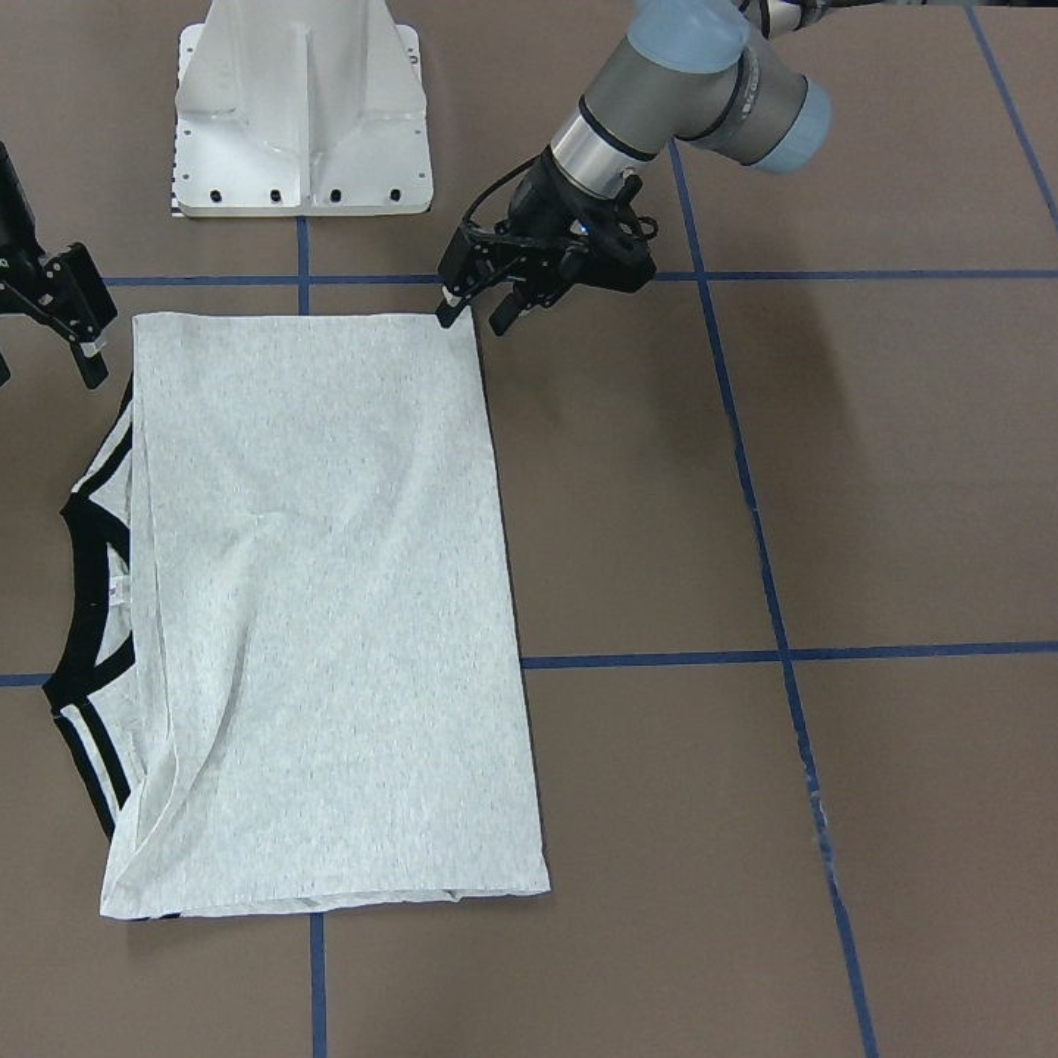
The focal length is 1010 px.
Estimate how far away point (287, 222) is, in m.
1.03
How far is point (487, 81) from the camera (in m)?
1.13
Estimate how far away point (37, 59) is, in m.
1.12
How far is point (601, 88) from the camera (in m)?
0.76
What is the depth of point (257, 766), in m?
0.79
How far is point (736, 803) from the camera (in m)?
0.81
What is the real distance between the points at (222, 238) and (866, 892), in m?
0.82
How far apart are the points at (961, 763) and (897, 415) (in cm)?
33.2
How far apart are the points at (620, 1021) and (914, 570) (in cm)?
46.5
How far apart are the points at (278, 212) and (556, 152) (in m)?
0.33
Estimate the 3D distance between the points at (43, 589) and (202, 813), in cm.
23.7
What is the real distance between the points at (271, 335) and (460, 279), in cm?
19.2
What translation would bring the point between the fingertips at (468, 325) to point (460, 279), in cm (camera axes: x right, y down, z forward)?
-1.3, -2.3, -7.6
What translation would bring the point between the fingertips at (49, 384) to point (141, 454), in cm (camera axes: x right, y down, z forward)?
4.1, 4.4, 12.5
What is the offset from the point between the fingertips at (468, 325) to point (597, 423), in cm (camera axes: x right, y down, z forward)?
12.0, 9.3, -0.4
